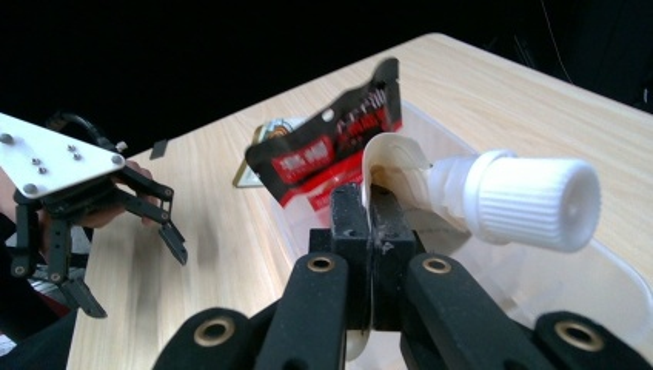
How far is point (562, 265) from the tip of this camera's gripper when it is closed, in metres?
0.152

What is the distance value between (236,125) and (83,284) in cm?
31.2

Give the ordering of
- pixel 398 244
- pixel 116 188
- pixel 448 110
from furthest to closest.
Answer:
pixel 448 110 → pixel 116 188 → pixel 398 244

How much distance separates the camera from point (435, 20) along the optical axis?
1.057 meters

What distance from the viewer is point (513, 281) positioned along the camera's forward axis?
0.227 m

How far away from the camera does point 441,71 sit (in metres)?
0.494

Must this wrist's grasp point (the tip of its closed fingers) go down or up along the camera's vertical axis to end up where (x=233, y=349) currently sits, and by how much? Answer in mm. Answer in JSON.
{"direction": "down", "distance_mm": 18}

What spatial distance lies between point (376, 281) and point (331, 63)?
36.97 inches

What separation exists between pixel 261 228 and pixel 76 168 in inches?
6.59

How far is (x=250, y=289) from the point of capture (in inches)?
11.80

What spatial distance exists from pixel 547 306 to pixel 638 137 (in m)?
0.237

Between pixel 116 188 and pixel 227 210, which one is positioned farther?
pixel 227 210

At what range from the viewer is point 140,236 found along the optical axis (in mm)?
383

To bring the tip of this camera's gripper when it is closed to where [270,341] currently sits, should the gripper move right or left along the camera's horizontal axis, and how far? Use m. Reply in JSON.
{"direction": "left", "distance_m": 0.017}

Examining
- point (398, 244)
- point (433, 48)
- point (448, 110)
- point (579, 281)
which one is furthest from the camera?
point (433, 48)

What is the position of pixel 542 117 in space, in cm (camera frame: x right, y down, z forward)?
(24.4, -7.5, 37.4)

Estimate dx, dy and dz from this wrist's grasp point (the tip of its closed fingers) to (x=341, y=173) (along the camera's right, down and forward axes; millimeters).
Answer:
(2, -15, 139)

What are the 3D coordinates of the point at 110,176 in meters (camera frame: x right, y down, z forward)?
(-0.182, -0.007, 0.280)

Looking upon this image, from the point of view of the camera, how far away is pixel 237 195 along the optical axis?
397 millimetres

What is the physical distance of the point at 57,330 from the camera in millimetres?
353

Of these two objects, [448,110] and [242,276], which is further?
[448,110]

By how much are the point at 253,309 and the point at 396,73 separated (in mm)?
219

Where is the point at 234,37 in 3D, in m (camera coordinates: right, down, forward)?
(-0.220, -0.355, 0.804)

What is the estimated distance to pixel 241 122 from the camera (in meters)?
0.522

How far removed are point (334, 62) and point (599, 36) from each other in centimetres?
84.1

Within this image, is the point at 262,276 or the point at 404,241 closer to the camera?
the point at 404,241

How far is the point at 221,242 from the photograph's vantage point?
34.8 centimetres
